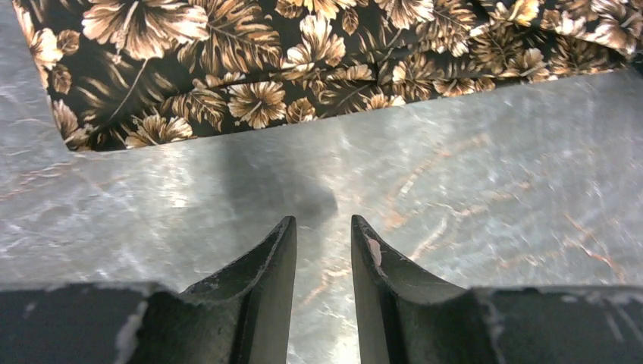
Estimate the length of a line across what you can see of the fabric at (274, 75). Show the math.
Actual size: about 23.9 cm
Edge pixels: (39, 75), (572, 75)
Size in the image = 572 - 39 = 533 px
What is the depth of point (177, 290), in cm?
15.3
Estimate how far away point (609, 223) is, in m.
0.220
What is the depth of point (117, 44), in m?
0.103
